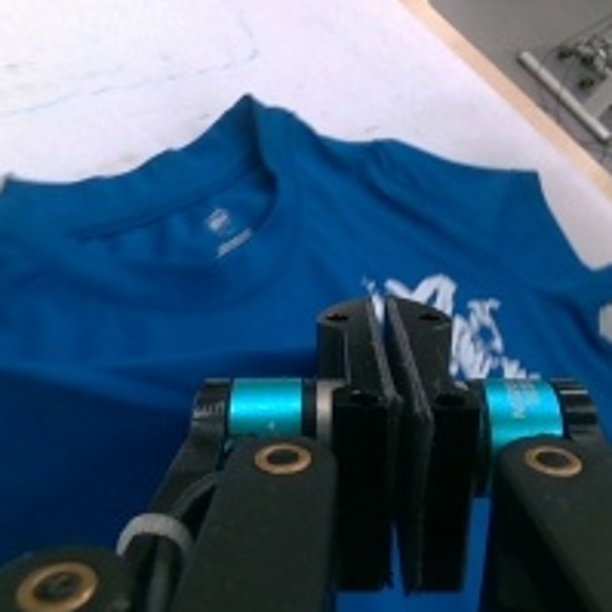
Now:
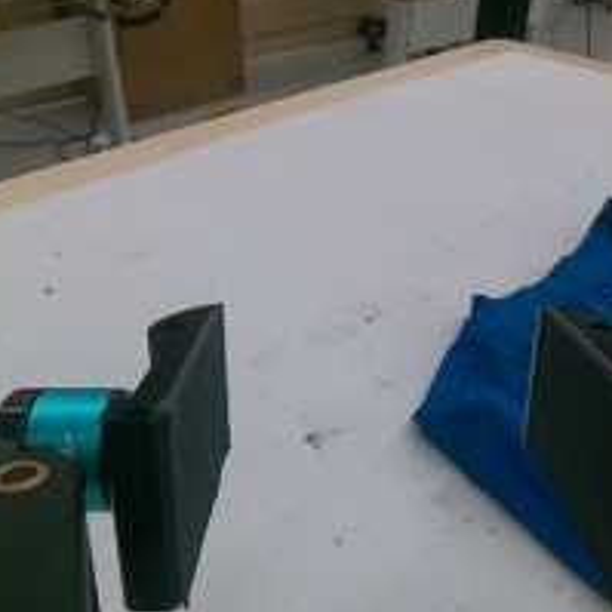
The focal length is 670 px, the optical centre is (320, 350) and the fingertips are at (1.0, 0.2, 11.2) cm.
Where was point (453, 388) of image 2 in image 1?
out of view
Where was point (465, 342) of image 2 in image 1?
out of view
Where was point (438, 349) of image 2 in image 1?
out of view
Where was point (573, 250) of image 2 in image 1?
[184, 144]
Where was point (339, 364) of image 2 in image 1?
out of view
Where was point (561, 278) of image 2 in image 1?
[152, 177]
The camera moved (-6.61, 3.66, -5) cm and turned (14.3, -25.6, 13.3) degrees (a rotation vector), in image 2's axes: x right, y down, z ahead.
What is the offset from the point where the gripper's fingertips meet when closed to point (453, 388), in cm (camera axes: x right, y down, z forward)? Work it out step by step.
Match in image 1: out of view, so can't triangulate
Depth ≈ 25.7 cm
Right of the camera = (x − centre x) × depth / focal length = (453 − 320) × 25.7 / 670 = 5.1 cm
Down from the camera = (y − centre y) × depth / focal length = (388 − 350) × 25.7 / 670 = 1.5 cm
From the fingertips = (right, down, depth) − fingertips = (5.1, 1.5, 25.7) − (1.0, 0.2, 11.2) = (4.1, 1.3, 14.5) cm
If I closed now, would that point be between the fingertips? no
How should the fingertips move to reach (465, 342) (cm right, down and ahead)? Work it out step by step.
Match in image 1: out of view, so can't triangulate
Depth ≈ 26.8 cm
Right of the camera = (x − centre x) × depth / focal length = (465 − 320) × 26.8 / 670 = 5.8 cm
Down from the camera = (y − centre y) × depth / focal length = (342 − 350) × 26.8 / 670 = -0.3 cm
From the fingertips = (right, down, depth) − fingertips = (5.8, -0.3, 26.8) − (1.0, 0.2, 11.2) = (4.8, -0.5, 15.6) cm
If I closed now, would that point be between the fingertips? no
